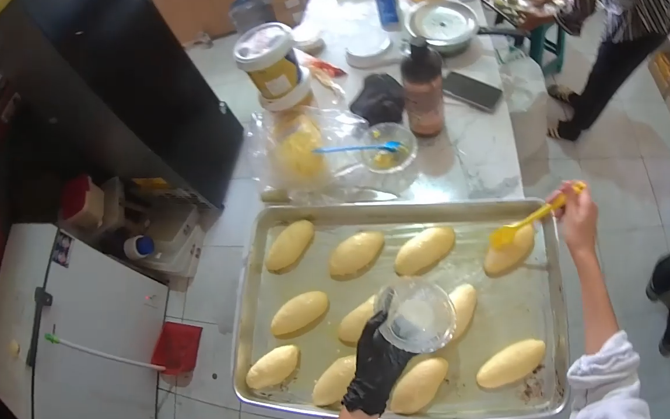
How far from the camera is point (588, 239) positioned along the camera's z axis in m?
0.42

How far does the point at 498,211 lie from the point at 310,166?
392mm

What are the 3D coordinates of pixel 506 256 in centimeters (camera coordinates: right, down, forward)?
(29.4, 8.3, 57.0)

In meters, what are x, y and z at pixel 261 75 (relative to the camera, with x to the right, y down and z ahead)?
(-0.160, -0.273, 0.702)

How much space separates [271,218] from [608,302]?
24.81 inches

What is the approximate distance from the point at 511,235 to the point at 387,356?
0.29m

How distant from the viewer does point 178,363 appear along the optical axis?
1.51 metres

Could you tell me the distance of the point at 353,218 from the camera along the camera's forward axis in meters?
0.70

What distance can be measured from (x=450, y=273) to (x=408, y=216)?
132 mm

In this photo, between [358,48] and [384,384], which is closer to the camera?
[384,384]

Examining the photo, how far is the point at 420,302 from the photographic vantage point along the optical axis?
0.54m

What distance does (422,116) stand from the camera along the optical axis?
2.272ft

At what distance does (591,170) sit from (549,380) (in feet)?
4.09

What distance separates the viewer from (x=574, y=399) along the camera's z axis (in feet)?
1.18

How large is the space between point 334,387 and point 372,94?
63.6 cm

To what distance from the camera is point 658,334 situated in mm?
949

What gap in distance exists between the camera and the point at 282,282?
0.73 meters

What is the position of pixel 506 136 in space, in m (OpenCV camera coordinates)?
(0.371, -0.161, 0.712)

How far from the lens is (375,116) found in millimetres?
785
